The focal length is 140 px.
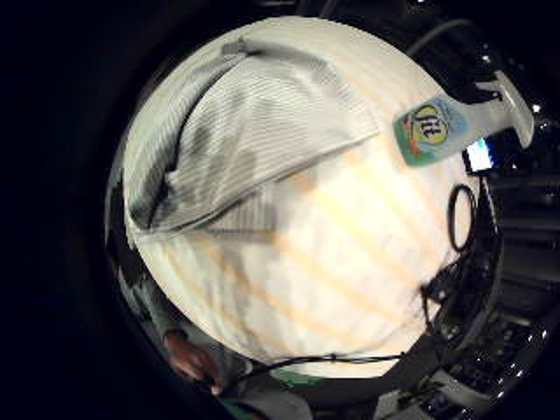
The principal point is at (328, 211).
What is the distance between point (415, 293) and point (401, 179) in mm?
194

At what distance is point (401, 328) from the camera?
0.188 m

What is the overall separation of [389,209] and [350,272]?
95 millimetres

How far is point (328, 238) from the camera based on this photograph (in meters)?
0.158

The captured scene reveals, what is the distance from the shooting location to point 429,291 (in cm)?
18.0

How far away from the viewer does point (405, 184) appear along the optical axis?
18.8 cm

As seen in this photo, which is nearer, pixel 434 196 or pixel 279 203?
pixel 279 203

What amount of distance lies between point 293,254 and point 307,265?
1.9 centimetres

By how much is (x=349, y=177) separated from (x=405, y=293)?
199 mm

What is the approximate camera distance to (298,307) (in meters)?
0.144

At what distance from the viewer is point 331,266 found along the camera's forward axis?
0.518 ft

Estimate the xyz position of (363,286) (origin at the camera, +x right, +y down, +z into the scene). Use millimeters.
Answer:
(45, 96, 166)

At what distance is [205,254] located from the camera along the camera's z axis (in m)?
0.119

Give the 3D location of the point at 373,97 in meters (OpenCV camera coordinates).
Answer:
(0.077, -0.196, 0.185)

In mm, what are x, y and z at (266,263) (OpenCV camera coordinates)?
(-66, 55, 139)

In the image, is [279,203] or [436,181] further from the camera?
[436,181]

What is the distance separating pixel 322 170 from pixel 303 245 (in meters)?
0.087

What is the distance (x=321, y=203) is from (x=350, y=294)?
0.120 meters

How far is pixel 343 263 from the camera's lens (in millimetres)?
162

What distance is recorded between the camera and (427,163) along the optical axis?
0.531ft
